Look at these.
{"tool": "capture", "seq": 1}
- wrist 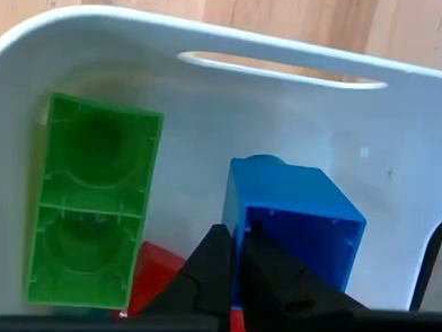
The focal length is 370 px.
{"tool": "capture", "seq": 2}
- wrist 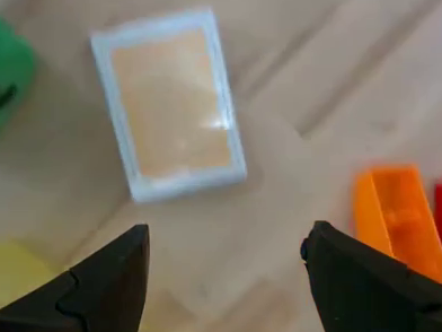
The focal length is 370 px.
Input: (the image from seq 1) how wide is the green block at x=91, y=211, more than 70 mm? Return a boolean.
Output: False
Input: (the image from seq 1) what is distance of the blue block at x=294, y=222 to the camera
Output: 102 mm.
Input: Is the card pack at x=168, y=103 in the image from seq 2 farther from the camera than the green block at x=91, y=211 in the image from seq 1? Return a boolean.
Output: True
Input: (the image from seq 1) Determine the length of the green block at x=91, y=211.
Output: 60 mm.
